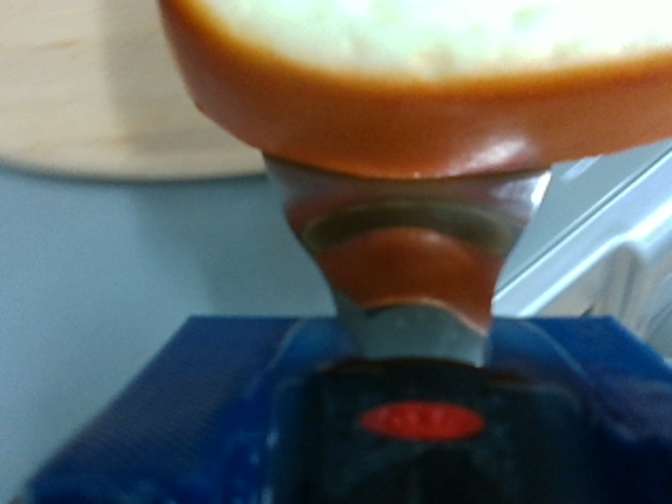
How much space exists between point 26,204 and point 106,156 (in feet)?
0.091

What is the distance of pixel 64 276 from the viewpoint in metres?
0.151

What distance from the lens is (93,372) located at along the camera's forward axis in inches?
5.62

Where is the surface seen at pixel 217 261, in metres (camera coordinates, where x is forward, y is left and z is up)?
(0.152, 0.031, -0.003)

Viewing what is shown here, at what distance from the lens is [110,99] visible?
150 mm

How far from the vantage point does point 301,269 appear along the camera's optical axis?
0.497 feet

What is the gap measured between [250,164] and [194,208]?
0.064ft

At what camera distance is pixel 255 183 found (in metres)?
0.159

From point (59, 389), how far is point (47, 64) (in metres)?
0.077

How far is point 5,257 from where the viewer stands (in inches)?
6.00

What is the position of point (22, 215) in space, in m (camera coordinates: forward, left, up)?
(0.156, 0.078, 0.009)

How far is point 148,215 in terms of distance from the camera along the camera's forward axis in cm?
15.6

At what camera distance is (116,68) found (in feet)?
0.500

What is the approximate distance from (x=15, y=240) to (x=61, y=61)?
4.4 cm

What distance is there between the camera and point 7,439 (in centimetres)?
13.7

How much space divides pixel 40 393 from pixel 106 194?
4.9cm

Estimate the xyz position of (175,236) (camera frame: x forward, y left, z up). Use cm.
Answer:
(15.4, 4.1, 0.3)

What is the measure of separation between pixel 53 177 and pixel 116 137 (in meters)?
0.024
